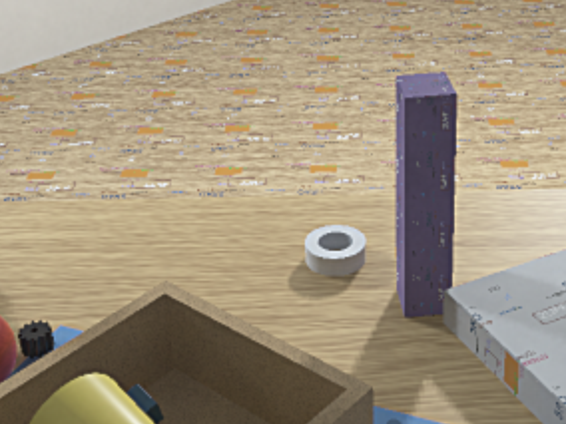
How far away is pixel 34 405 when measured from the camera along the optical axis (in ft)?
2.344

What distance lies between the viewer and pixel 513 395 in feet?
2.533

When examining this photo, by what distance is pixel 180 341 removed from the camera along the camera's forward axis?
792 mm

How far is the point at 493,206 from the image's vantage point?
3.296 ft

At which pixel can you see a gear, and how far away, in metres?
(36, 339), 0.832 metres

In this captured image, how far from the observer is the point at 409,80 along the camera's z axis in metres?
0.781

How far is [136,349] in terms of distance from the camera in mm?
774

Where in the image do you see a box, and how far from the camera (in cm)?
[425,190], 79.7 cm

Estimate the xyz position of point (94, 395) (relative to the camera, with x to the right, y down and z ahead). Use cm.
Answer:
(-11.2, 10.9, 62.5)

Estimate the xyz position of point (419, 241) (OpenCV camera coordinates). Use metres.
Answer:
(0.110, 0.024, 0.821)

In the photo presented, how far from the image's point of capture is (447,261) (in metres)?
0.833

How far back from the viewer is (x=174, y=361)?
811mm
